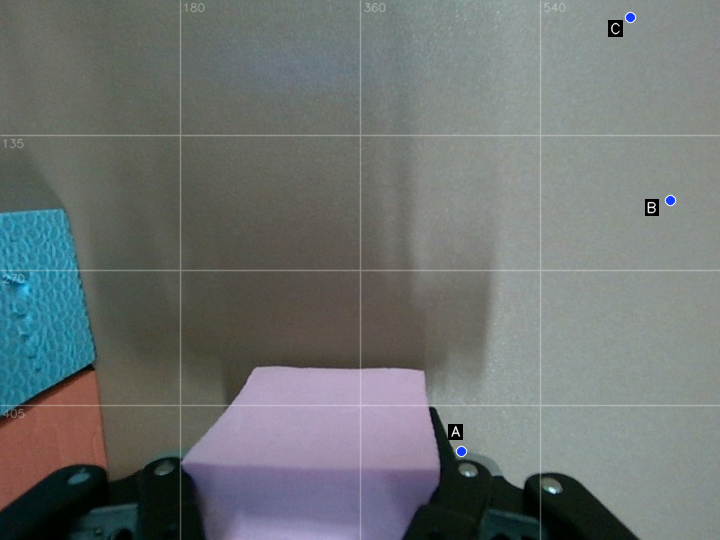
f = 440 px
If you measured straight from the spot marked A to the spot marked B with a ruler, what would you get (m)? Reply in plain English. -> Around 0.116 m.
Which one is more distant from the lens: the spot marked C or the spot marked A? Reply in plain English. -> The spot marked A lies farther out.
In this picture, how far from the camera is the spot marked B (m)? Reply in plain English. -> Estimated at 0.146 m.
